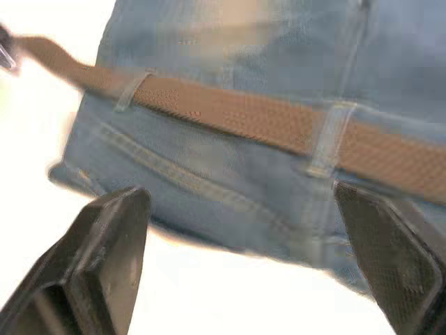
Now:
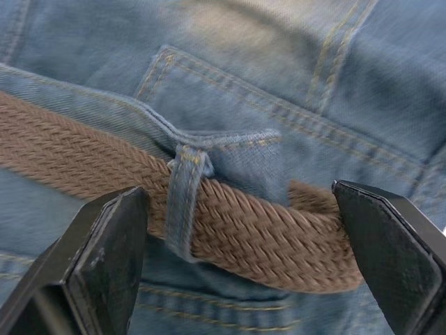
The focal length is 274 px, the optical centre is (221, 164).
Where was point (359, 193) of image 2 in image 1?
on the gripper
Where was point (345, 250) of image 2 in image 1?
out of view
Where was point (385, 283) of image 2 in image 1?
on the gripper
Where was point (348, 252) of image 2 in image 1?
out of view
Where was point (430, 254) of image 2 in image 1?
on the gripper
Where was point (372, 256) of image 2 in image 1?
on the gripper
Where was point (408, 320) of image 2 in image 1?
on the gripper
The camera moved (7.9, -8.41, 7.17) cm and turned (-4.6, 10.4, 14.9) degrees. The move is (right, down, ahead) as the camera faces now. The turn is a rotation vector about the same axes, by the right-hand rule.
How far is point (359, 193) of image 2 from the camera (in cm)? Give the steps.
Match in image 1: it moves with the camera, so can't triangulate
Depth ≈ 8.3 cm
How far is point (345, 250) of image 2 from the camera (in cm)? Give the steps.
Match in image 1: out of view, so can't triangulate
Depth ≈ 9.0 cm
